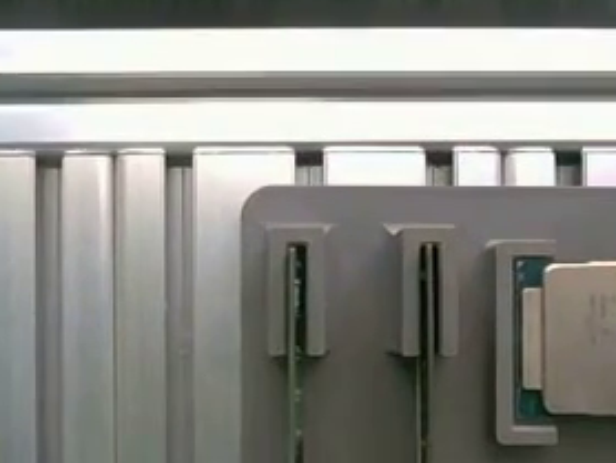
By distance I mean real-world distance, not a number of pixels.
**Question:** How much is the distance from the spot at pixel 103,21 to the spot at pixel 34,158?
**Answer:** 36.0in

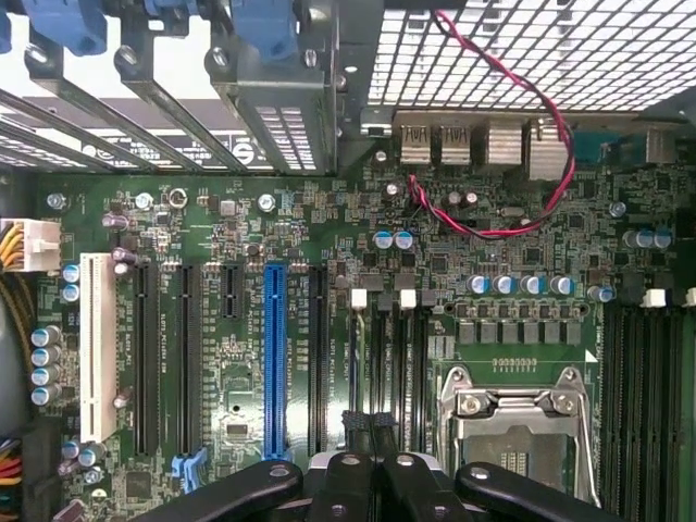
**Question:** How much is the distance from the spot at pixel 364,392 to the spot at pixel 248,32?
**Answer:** 6.5in

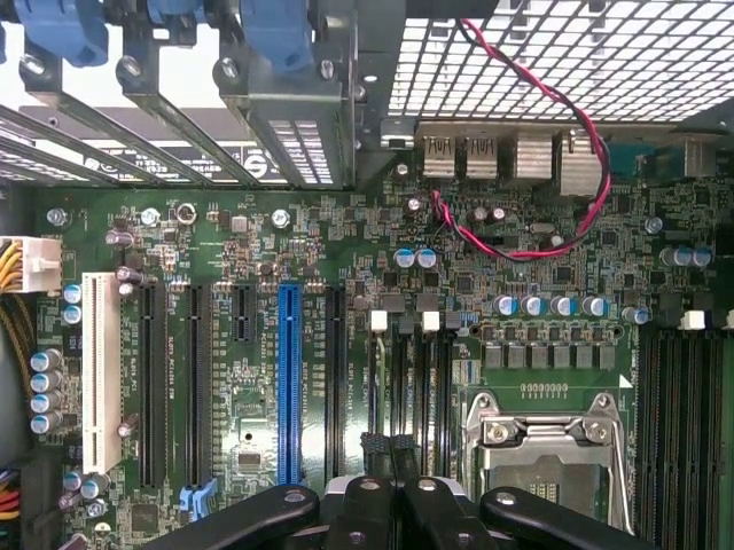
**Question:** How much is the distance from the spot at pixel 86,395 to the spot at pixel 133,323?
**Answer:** 1.4in

